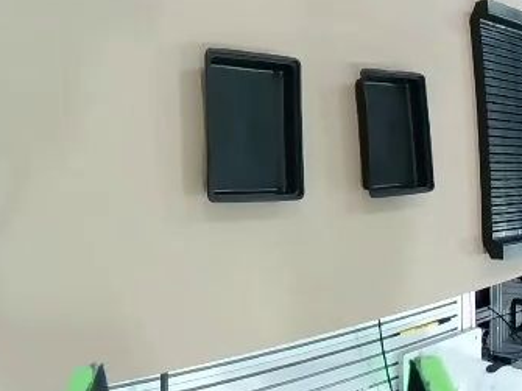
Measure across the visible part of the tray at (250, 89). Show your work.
Actual span ≈ 12.6 cm
Edge pixels: (206, 125), (300, 123)
Span in the image = sqrt((300 - 206)^2 + (125 - 123)^2) = 94 px
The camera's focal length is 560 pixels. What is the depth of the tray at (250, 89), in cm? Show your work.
Depth = focal length * actual span / span in the image = 560 * 12.6 / 94 = 75.1 cm
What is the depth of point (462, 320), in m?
1.151
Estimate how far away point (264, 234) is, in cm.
73.8
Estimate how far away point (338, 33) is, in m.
0.806
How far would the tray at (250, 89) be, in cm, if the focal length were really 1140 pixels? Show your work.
Depth = focal length * actual span / span in the image = 1140 * 12.6 / 94 = 152.8 cm
